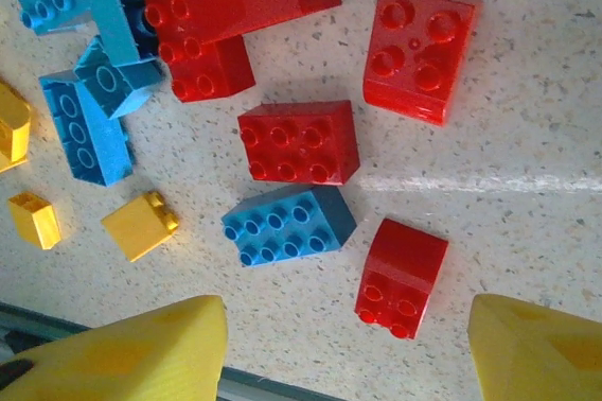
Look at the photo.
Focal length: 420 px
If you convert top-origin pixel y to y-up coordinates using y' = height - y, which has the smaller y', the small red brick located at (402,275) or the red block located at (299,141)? The small red brick
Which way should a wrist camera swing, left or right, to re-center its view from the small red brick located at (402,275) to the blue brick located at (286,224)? Left
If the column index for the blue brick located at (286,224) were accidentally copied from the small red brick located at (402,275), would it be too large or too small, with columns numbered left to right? Too large
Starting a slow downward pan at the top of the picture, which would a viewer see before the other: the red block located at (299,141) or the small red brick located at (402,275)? The red block
